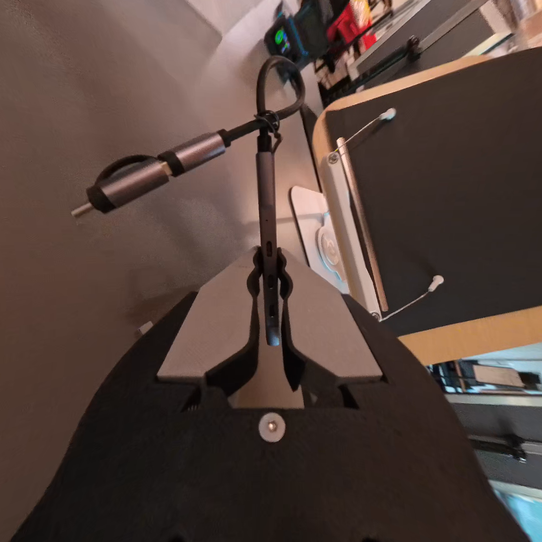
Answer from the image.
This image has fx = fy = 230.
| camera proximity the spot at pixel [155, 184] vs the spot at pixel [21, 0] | The spot at pixel [155, 184] |
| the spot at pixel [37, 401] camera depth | 110 mm |
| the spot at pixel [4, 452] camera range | 99 mm |
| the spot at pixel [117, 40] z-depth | 184 mm |
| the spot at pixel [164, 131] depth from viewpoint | 201 mm |
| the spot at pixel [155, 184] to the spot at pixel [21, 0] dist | 174 mm |
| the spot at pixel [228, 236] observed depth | 234 mm |
